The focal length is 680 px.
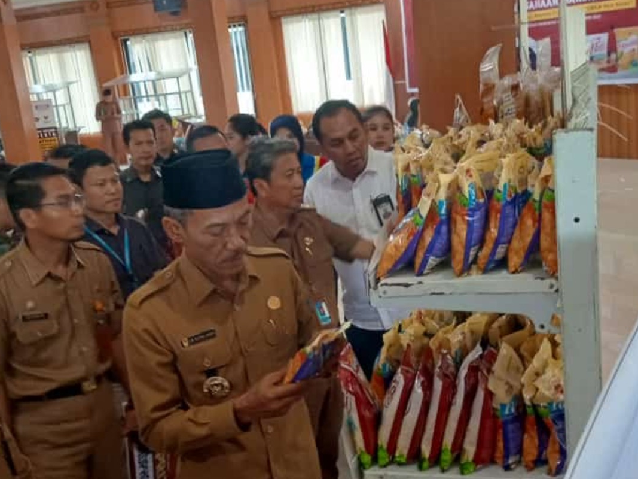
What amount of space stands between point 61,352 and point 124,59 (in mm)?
14601

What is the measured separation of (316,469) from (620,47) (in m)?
8.27

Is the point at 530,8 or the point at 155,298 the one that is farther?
the point at 530,8

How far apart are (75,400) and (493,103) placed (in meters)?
1.58

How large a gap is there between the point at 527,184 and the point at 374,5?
1289cm

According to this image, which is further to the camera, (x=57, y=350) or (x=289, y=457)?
(x=57, y=350)

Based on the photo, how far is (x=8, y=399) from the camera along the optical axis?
2045mm

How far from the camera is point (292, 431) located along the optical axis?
62.7 inches

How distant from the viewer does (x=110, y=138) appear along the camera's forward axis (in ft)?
34.4

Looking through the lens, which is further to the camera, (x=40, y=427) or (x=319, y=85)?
(x=319, y=85)

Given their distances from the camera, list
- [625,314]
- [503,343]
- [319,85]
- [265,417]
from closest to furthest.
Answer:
[265,417], [503,343], [625,314], [319,85]

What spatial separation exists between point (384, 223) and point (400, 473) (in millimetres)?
961

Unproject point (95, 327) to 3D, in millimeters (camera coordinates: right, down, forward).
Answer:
(-716, 282, 2168)

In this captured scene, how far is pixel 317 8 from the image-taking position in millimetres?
13821

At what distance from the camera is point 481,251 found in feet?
4.99

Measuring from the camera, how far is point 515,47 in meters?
2.41

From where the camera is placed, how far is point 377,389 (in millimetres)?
1916

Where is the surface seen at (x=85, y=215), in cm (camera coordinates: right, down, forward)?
(-92, -10, 265)

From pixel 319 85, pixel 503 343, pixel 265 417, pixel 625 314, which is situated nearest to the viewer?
pixel 265 417

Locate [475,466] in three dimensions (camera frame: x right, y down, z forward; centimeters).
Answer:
(39, 57, 172)

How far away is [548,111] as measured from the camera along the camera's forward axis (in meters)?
1.91

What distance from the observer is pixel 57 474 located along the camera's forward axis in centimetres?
209

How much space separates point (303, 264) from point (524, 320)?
2.43 feet
